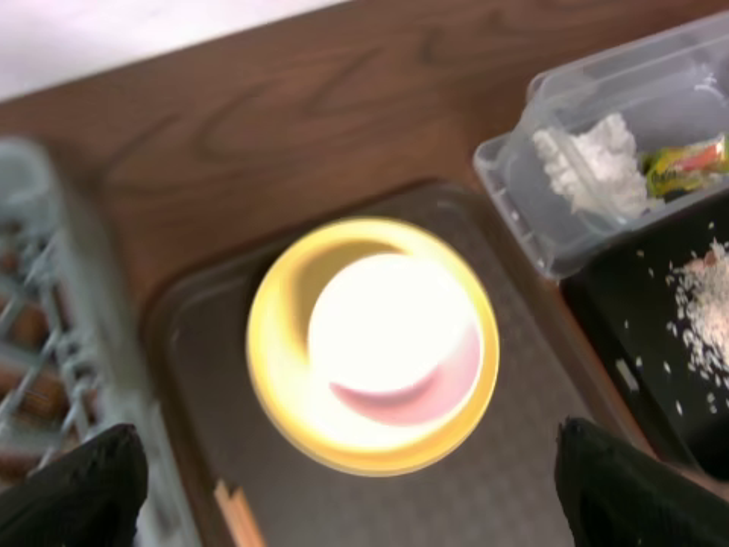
fingertips to the black tray at (726,441) - 0.438 m
